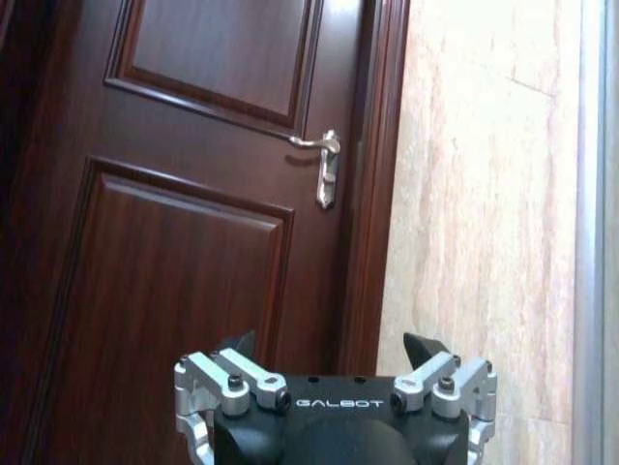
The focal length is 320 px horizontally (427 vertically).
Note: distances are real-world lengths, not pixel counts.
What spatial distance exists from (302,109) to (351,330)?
1.322 ft

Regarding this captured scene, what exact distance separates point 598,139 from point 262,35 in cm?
82.1

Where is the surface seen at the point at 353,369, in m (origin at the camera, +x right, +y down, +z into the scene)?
(0.076, 0.192, 0.598)

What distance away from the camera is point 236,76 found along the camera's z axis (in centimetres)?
72.9

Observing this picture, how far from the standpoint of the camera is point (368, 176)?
0.655 meters

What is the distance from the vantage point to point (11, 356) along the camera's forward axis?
1.921 ft

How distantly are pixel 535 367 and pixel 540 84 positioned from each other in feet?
1.681

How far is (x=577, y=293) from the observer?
0.714 metres

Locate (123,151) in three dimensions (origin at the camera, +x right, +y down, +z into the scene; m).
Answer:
(-0.403, -0.132, 0.661)

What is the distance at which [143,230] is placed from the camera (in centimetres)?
65.5

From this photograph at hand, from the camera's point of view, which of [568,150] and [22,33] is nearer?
[22,33]

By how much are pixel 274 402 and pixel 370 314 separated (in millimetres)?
511

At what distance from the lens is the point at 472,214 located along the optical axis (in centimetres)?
69.8

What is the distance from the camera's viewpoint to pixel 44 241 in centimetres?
61.4

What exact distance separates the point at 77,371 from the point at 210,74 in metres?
0.537

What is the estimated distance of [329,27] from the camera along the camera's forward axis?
0.792 metres

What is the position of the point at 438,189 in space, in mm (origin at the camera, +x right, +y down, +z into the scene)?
(275, -75, 690)

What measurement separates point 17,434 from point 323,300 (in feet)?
1.996

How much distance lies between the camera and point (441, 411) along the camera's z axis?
0.127m
